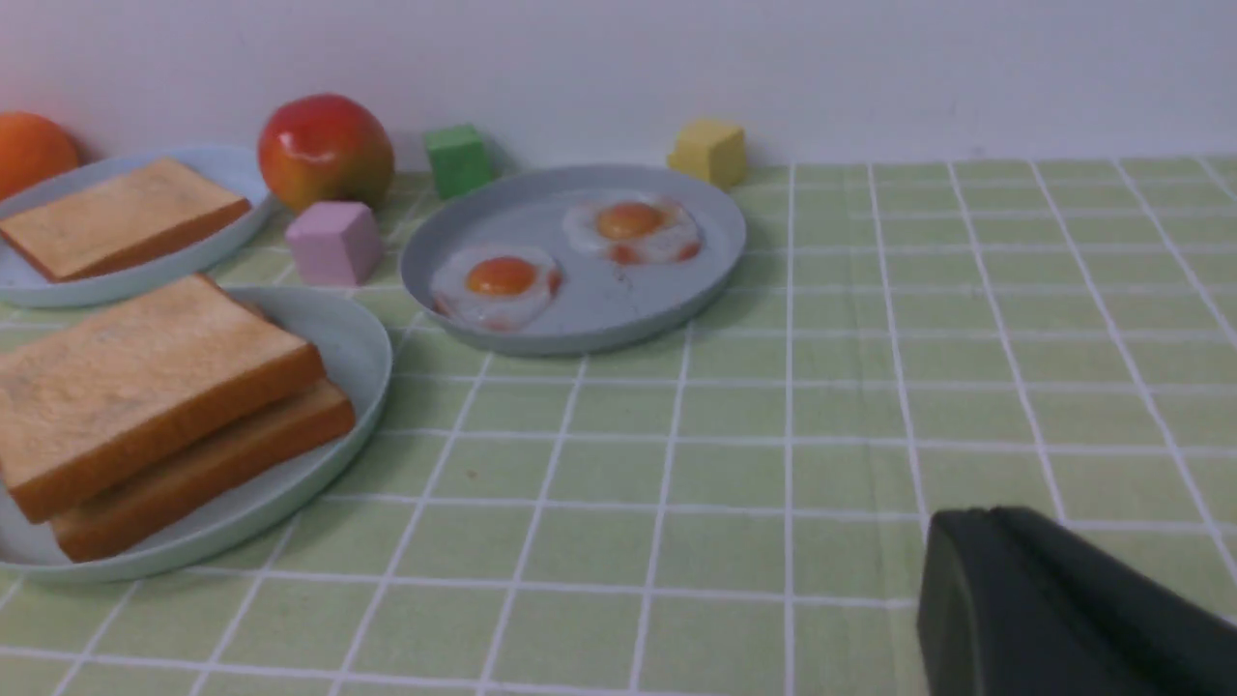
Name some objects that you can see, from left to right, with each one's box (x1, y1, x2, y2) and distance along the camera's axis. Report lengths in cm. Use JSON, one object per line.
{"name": "orange fruit", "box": [0, 111, 80, 200], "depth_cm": 59.4}
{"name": "toast bread slice", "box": [0, 275, 326, 524], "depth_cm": 34.3}
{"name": "toast bread slice", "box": [0, 158, 251, 283], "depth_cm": 55.1}
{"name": "gray plate", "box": [0, 288, 391, 583], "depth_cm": 42.9}
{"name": "gray plate", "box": [0, 146, 277, 307], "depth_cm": 60.6}
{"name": "toast bread slice", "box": [50, 380, 356, 563], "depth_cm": 33.3}
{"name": "red apple", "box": [258, 94, 394, 213], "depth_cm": 50.7}
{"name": "pink cube", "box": [285, 201, 384, 287], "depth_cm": 47.3}
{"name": "gray plate", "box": [399, 165, 746, 356], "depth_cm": 44.7}
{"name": "green cube", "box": [423, 124, 494, 200], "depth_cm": 56.0}
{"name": "fried egg", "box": [431, 245, 562, 333], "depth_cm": 45.9}
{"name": "fried egg", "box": [563, 194, 702, 265], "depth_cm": 49.8}
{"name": "yellow cube", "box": [667, 119, 747, 189], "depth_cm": 52.4}

